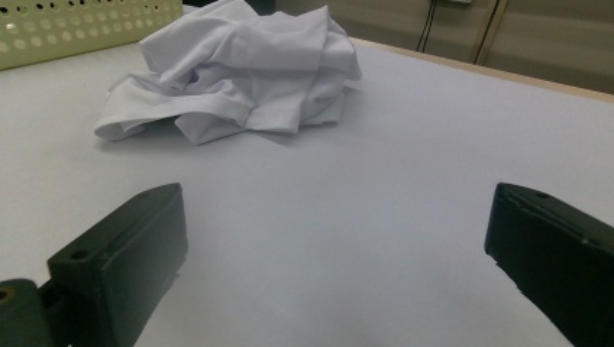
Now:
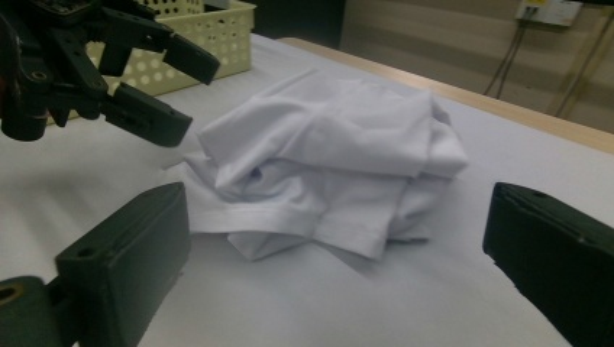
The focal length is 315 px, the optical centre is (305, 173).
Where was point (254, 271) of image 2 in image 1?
[199, 150]
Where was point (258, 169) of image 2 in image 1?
[195, 73]
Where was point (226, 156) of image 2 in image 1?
[167, 64]
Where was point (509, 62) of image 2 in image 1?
[426, 36]
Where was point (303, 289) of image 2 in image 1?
[239, 157]
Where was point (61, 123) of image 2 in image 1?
moved
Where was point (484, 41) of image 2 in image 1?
[404, 18]
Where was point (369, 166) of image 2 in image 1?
[283, 63]
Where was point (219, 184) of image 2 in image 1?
[162, 80]
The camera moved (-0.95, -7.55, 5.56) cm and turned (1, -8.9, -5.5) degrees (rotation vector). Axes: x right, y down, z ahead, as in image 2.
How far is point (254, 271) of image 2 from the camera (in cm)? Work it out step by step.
In image 1: (199, 150)
Lens distortion: small
With the camera's turn undone = (199, 150) rotated by (-1, 8.9, 5.5) degrees = (253, 149)
Shift in y = 149 - 271 = -122 px
Pixels from centre = 149 - 173 = -24 px
Depth = (focal length * move down - pixels from centre * move ahead) / shift = (315 * (-7.55) - (-24) * 5.56) / (-122) = (-2378.25 - (-133.44)) / (-122) = -2244.81 / (-122) = 18.4 cm
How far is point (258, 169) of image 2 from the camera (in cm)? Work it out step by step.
In image 1: (195, 73)
Lens distortion: small
With the camera's turn undone = (195, 73) rotated by (-1, 8.9, 5.5) degrees = (257, 75)
Shift in y = 75 - 169 = -94 px
Pixels from centre = 75 - 173 = -98 px
Depth = (focal length * move down - pixels from centre * move ahead) / shift = (315 * (-7.55) - (-98) * 5.56) / (-94) = (-2378.25 - (-544.88)) / (-94) = -1833.37 / (-94) = 19.5 cm
